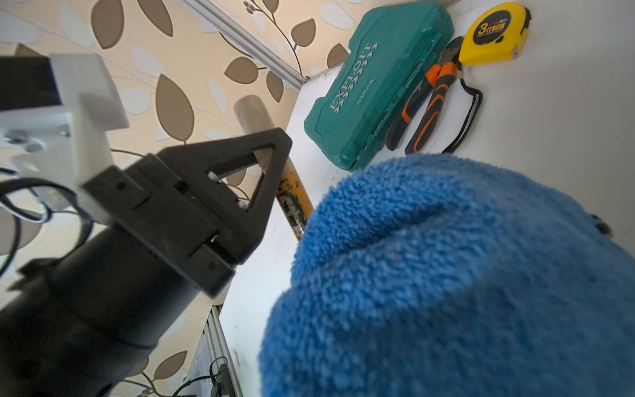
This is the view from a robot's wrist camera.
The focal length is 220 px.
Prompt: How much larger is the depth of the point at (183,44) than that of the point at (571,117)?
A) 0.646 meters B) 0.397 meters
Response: B

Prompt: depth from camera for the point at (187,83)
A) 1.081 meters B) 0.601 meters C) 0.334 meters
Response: B

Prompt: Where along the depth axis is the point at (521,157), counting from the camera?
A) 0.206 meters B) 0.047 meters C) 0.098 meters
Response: A

